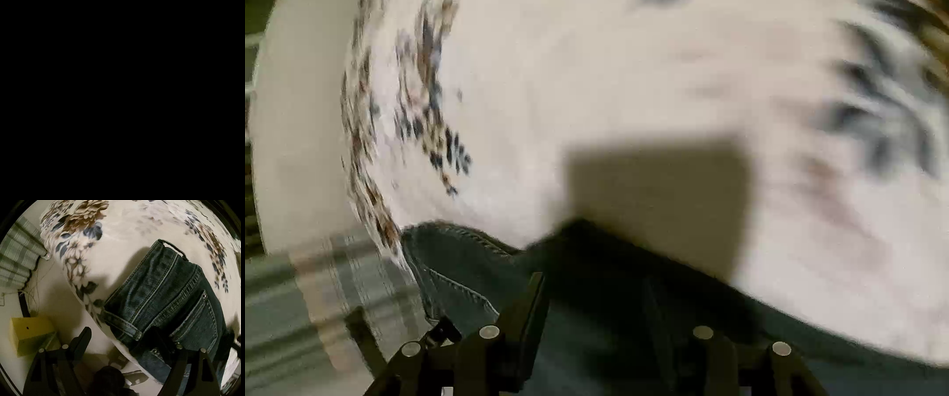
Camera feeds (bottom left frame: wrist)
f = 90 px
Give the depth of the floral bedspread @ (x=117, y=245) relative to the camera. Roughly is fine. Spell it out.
Fourteen centimetres
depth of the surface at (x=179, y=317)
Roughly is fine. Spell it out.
Nine centimetres
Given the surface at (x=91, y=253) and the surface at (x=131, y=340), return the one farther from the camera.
The surface at (x=91, y=253)
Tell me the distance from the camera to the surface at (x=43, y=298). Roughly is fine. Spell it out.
Sixty-nine centimetres
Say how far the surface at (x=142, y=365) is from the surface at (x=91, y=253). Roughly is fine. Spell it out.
Nineteen centimetres
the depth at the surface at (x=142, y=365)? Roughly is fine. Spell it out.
Ten centimetres
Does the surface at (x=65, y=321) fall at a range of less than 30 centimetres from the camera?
Nope
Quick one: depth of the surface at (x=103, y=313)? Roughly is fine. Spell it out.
Ten centimetres
